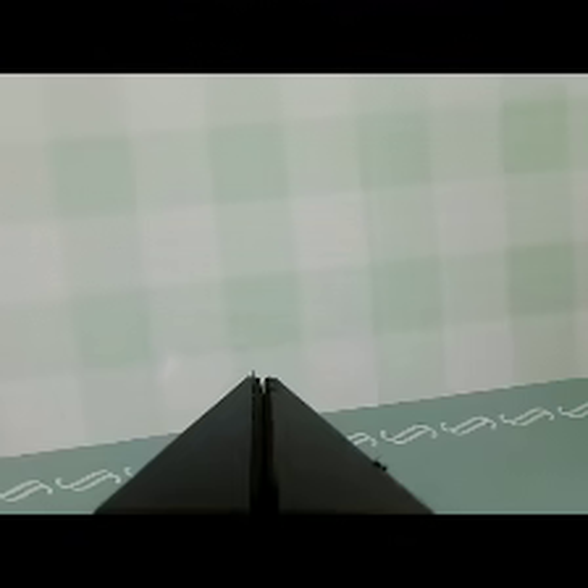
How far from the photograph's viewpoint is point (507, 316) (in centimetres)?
34.9

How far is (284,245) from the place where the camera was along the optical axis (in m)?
0.332

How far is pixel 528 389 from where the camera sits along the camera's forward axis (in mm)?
355

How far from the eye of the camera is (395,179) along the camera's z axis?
0.335 m

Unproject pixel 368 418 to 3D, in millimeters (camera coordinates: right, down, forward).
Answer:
(52, 63, 347)

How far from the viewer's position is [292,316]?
1.103ft

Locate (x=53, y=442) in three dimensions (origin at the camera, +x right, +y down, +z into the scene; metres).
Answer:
(-0.115, 0.072, 0.328)

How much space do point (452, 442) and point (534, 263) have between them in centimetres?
10.9

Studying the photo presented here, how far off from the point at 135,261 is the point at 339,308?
11.0 centimetres

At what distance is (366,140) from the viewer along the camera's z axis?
0.331m

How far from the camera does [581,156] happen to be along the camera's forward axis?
34.6cm

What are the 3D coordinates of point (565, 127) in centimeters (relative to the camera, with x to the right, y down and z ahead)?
(15.9, -9.7, 34.4)

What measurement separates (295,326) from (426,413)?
0.291 feet

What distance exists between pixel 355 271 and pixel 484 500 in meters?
0.151

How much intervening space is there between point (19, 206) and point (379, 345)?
0.653ft

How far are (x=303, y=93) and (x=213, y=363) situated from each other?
0.148 m

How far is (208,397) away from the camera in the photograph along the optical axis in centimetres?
33.5

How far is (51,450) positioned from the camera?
0.328m
